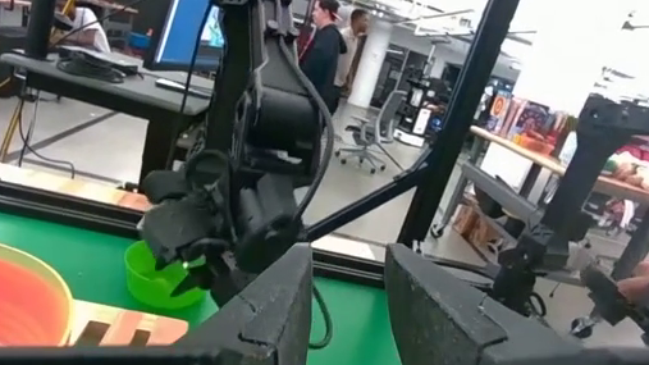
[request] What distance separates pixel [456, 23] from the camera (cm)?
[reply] 565.6 centimetres
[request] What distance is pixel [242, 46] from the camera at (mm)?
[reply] 544 millimetres
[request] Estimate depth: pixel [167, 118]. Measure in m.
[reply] 1.088 metres
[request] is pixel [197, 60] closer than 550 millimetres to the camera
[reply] No
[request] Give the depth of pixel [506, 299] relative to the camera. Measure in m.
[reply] 0.875 metres
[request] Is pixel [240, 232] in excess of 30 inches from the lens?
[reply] No
